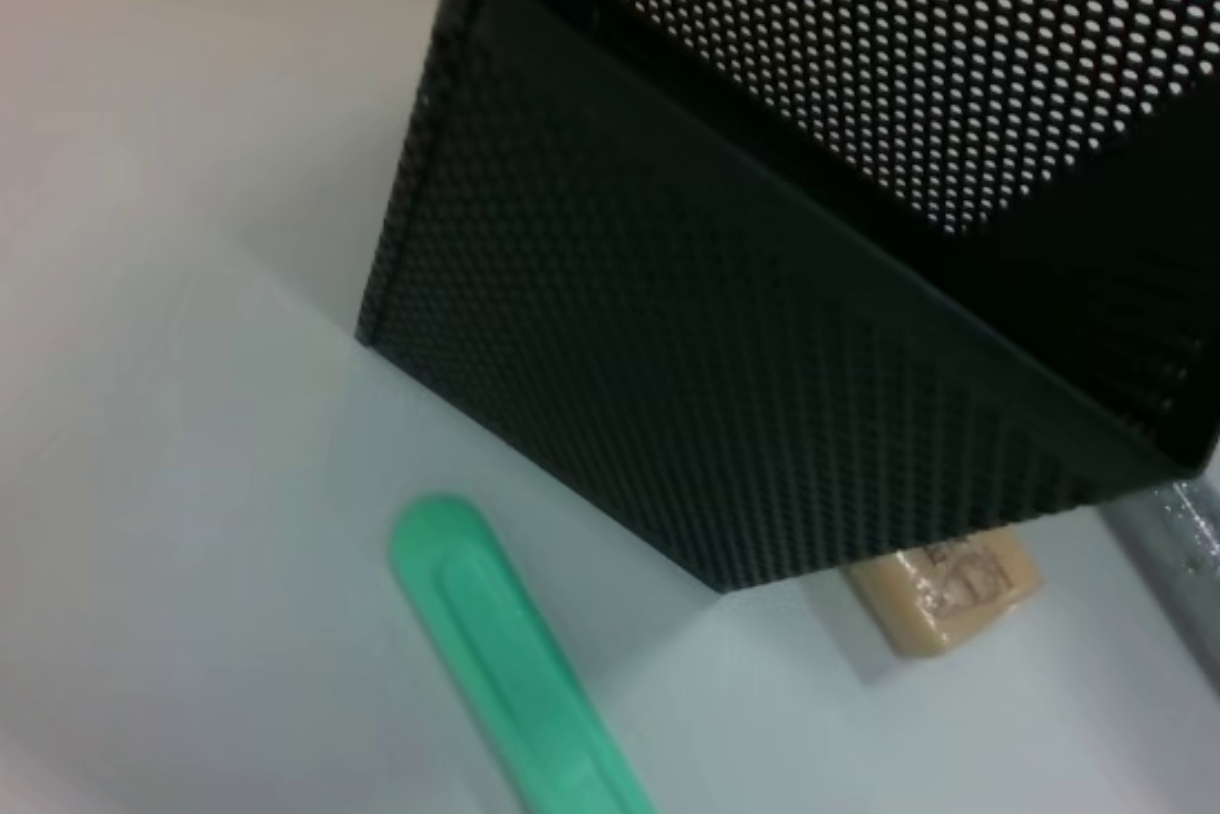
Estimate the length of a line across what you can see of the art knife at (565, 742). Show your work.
Real size: about 1.6 cm
Endpoints: (506, 777), (601, 722)
Size in pixels = sqrt((601 - 506)^2 + (777 - 722)^2) = 110 px
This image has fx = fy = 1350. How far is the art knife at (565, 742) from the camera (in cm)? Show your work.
Depth = focal length * real size / size in pixels = 1350 * 1.6 / 110 = 19.6 cm
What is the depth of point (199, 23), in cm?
22.3
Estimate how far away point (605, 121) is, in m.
0.117
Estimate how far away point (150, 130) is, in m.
0.218
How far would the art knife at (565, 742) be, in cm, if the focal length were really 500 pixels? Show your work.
Depth = focal length * real size / size in pixels = 500 * 1.6 / 110 = 7.3 cm
